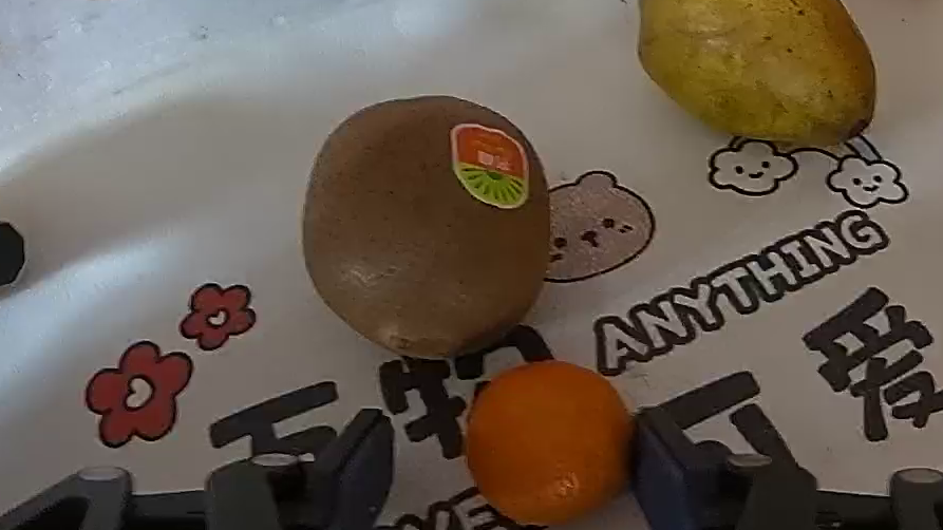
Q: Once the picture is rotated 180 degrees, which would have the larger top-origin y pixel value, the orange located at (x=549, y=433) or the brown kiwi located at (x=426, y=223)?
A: The brown kiwi
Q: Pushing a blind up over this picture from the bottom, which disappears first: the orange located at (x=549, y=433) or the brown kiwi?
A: The orange
